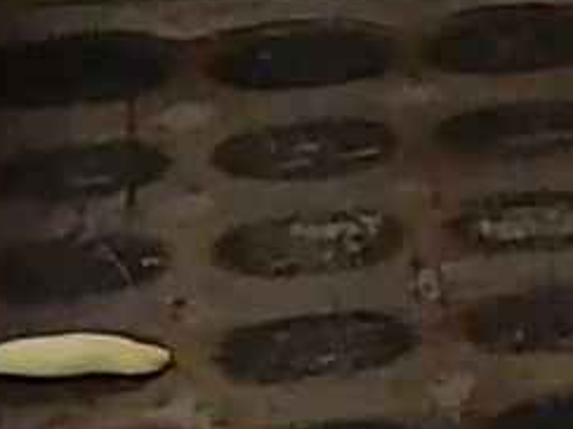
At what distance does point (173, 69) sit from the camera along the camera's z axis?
0.757 m

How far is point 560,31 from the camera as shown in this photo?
0.770 meters

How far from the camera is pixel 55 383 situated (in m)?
0.642

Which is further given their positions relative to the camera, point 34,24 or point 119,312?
point 34,24

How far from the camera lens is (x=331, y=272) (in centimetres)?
67.7

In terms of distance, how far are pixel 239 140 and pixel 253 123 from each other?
12mm

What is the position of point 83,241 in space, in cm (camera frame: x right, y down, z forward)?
(-9.7, 1.3, 69.3)

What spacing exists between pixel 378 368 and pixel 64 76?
24.0cm

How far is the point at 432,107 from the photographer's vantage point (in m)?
0.737

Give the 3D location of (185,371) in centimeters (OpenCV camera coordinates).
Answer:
(-4.6, 7.1, 64.5)

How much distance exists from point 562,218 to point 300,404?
0.166m

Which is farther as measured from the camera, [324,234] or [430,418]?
[324,234]

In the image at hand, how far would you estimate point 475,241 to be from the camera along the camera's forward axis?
68.2cm

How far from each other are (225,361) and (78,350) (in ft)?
0.215

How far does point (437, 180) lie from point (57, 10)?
219 millimetres

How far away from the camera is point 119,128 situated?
0.733 metres

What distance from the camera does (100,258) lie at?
0.686 metres

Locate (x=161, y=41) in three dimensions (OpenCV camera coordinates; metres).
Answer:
(-0.066, -0.092, 0.767)

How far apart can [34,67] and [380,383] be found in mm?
257

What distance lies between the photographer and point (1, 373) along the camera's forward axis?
645 mm
